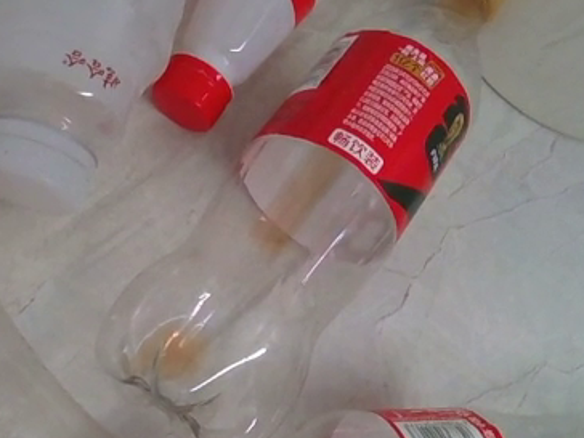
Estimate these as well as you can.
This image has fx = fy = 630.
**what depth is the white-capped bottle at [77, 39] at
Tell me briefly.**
20.1 centimetres.

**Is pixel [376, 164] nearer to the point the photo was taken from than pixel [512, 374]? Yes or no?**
Yes

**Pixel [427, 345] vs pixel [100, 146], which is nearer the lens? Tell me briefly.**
Pixel [100, 146] is in front.

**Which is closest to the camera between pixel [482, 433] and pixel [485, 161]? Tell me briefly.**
pixel [482, 433]

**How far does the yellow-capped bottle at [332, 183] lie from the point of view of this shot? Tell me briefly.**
Maybe 23.0 centimetres.

